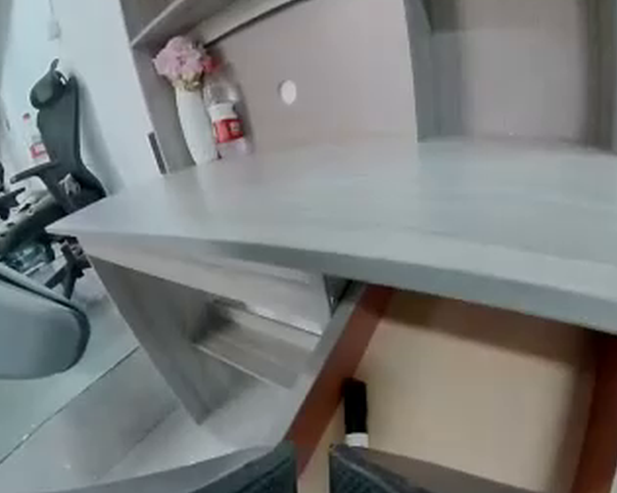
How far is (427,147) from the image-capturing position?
0.324 m

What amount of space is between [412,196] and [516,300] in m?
0.095

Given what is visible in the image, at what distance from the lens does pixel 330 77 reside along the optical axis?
540 mm

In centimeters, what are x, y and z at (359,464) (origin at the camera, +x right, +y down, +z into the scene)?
(1.7, 7.1, 8.0)

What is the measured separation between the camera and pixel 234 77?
659 millimetres

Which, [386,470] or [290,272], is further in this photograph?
[290,272]

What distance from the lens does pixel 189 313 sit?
776 mm

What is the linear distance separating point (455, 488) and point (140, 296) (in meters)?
0.753

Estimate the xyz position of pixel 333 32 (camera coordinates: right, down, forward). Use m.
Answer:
(0.045, -0.392, 0.494)

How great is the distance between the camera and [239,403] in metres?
0.892

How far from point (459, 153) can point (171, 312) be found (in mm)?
736

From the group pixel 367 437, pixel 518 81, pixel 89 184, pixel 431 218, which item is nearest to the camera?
pixel 431 218

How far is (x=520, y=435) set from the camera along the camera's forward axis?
5.44 inches

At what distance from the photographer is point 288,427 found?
0.154 m

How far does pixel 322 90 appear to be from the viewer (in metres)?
0.562

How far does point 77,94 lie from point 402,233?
1719 millimetres

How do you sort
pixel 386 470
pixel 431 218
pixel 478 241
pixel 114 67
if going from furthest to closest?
pixel 114 67, pixel 431 218, pixel 478 241, pixel 386 470

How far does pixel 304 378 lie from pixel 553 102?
1.620 feet

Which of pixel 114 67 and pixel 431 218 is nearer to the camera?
pixel 431 218

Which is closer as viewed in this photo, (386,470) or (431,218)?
(386,470)

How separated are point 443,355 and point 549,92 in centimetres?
41.9

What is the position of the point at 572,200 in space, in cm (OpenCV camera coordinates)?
(13.8, -3.0, 12.7)

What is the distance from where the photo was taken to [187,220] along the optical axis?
0.216 meters
